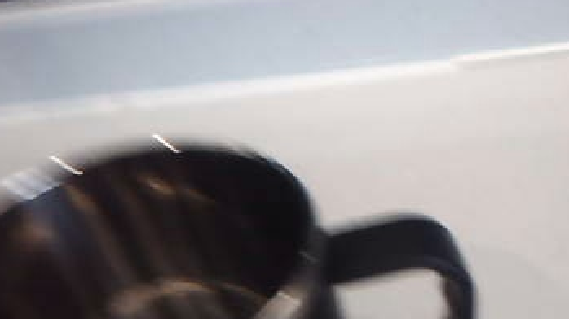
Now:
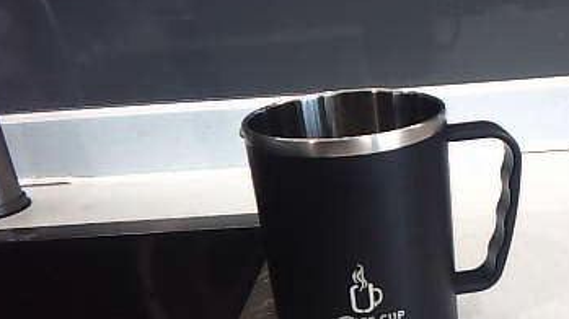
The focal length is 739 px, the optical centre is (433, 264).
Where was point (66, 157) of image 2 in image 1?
out of view
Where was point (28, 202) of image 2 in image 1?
out of view
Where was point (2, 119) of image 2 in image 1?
out of view
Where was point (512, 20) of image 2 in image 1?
out of view
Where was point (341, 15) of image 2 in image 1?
out of view
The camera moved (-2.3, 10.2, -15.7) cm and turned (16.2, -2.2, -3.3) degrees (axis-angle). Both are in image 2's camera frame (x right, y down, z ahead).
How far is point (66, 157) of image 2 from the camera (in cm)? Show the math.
Match in image 1: out of view, so can't triangulate
Estimated depth ≈ 60.2 cm
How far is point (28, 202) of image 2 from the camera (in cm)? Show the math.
Match in image 1: out of view, so can't triangulate
Estimated depth ≈ 56.0 cm
